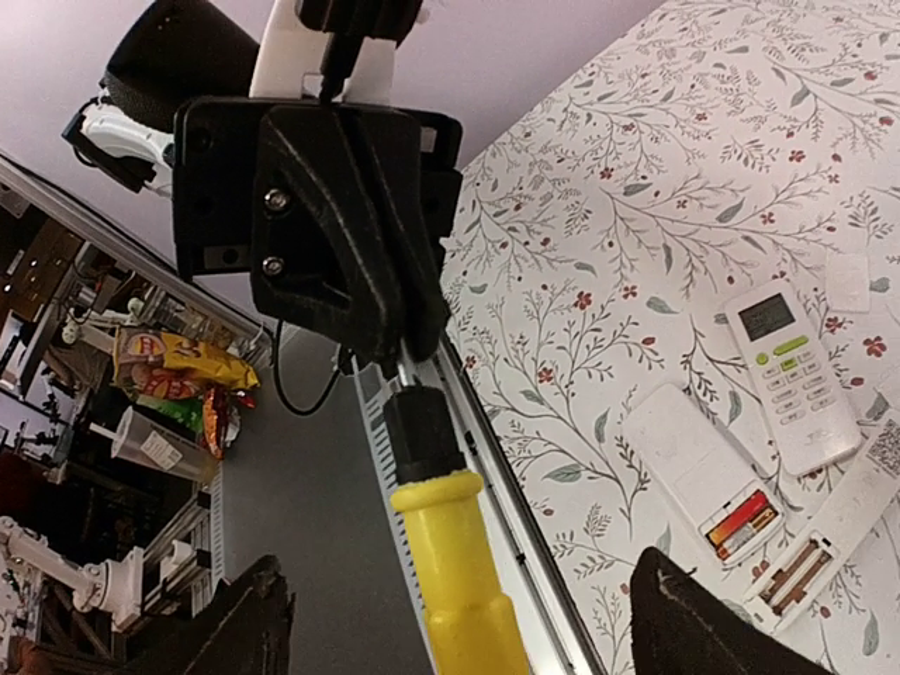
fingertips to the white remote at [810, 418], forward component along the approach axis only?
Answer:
13.2 cm
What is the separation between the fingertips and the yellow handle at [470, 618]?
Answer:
1.8 cm
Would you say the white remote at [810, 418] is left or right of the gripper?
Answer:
right
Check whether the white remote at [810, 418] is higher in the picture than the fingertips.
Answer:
yes
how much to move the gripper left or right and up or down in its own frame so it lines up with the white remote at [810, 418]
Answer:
right by 22.3 cm / down by 6.2 cm
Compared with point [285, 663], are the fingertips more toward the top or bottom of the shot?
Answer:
top
